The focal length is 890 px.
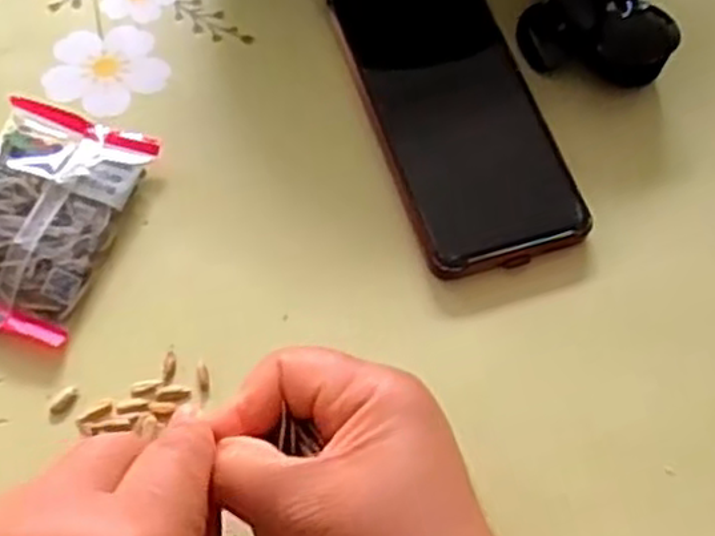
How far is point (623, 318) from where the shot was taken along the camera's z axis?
38.7 centimetres

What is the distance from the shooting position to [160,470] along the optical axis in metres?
0.246

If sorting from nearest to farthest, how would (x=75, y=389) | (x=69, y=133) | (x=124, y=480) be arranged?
(x=124, y=480) < (x=75, y=389) < (x=69, y=133)

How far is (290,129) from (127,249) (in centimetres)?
9.4

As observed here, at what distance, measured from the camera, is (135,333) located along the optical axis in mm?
368

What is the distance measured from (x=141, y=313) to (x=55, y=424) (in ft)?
0.185

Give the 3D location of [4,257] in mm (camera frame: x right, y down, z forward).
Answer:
(-145, -4, 369)

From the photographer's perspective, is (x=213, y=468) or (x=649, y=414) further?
(x=649, y=414)

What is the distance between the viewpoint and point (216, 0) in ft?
1.497

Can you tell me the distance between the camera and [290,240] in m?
0.391

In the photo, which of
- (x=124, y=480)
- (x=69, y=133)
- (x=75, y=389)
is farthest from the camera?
(x=69, y=133)

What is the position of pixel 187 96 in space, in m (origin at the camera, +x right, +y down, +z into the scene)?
(-0.081, -0.081, 0.427)

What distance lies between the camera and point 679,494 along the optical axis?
0.359 m

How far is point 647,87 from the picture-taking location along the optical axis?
17.16 inches

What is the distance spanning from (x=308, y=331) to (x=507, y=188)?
109 mm

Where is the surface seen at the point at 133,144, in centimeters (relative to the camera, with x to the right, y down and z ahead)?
(-10.0, -5.5, 40.2)

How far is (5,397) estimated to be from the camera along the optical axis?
356mm

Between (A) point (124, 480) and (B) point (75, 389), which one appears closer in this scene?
(A) point (124, 480)

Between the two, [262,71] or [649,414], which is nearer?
[649,414]

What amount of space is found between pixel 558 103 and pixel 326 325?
0.163 m

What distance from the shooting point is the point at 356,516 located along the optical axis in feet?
0.837

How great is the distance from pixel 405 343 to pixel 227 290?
0.261 feet

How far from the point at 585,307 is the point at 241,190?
0.161m
